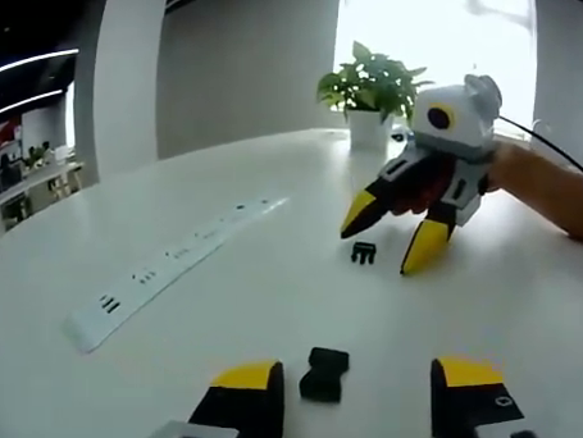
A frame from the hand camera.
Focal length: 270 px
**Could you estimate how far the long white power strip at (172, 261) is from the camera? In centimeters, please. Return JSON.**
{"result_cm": 23}

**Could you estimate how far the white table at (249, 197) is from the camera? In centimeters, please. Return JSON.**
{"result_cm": 38}

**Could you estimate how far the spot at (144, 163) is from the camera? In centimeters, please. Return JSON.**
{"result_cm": 219}

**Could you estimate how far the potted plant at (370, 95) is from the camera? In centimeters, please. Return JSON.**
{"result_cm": 68}

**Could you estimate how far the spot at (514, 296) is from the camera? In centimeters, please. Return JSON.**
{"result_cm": 15}

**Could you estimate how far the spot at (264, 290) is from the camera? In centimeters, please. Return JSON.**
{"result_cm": 19}

